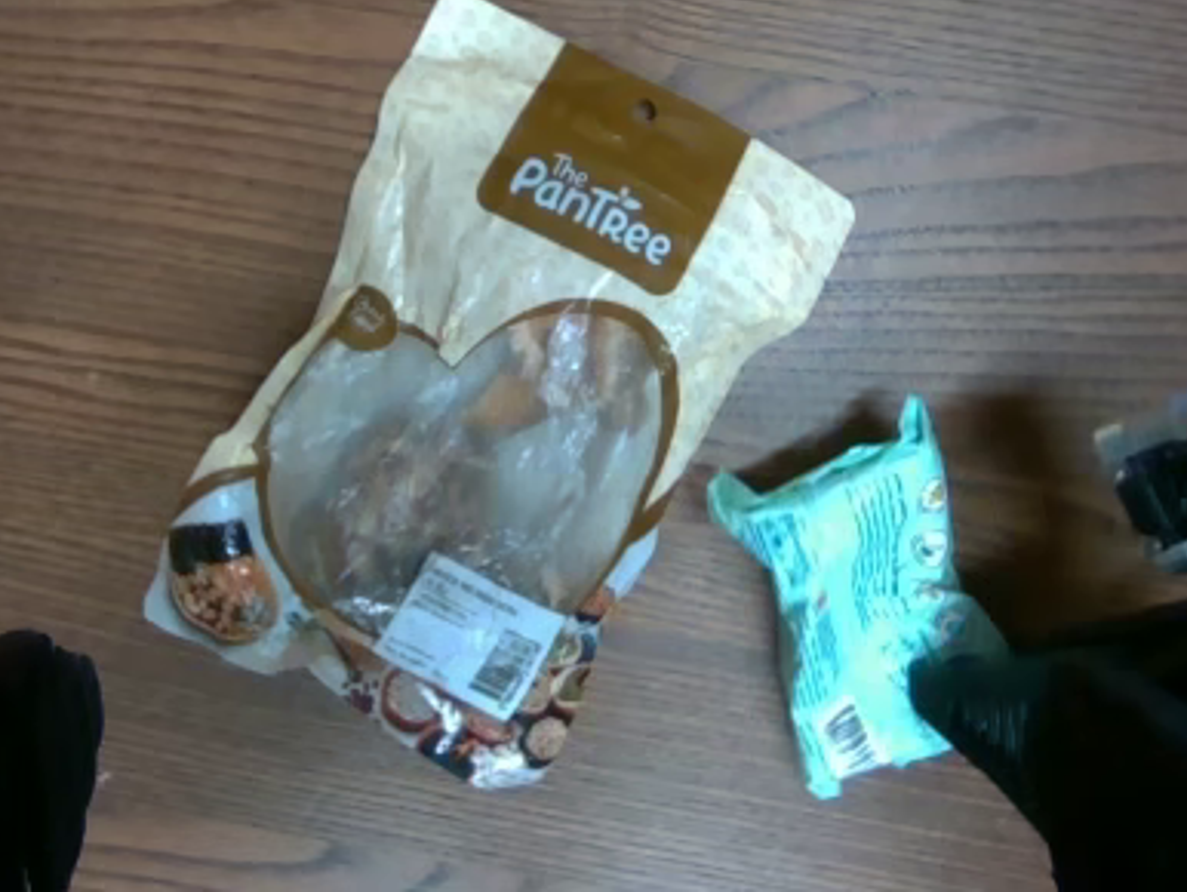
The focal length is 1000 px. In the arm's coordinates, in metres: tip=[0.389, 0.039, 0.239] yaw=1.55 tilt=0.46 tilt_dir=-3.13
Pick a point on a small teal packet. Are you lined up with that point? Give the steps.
Small teal packet: pixel (844, 533)
Spot straight below the gripper: (558, 450)
Error right in the image ≈ 0.086 m
Error up in the image ≈ -0.022 m
Image right, in the arm's axes = (cos(yaw), sin(yaw)) = (cos(1.55), sin(1.55)) = (0.021, 1.000)
Image up, in the arm's axes = (-sin(yaw), cos(yaw)) = (-1.000, 0.021)
Move = error right × image right + error up × image up = 0.086 × (0.021, 1.000) + (-0.022) × (-1.000, 0.021) = (0.024, 0.086) m
New position = tip + move = (0.389, 0.039) + (0.024, 0.086) = (0.413, 0.125) m
Length of the move = √(0.024² + 0.086²) = 0.089 m
Lined up (within 0.02 m)? 0.089 ≥ 0.02, so no
